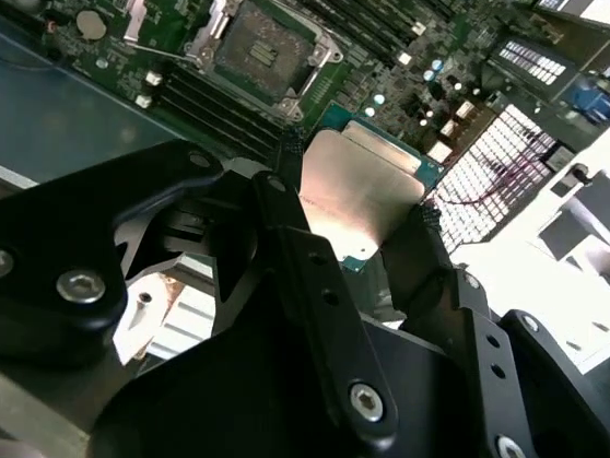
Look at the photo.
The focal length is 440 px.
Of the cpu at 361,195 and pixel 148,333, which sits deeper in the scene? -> pixel 148,333
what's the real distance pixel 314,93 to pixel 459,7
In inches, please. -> approx. 4.8 inches
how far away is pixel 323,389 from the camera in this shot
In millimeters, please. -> approx. 62 millimeters
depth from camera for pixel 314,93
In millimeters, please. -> approx. 337 millimeters
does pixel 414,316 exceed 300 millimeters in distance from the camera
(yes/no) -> no
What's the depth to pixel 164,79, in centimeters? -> approx. 32.7 centimeters
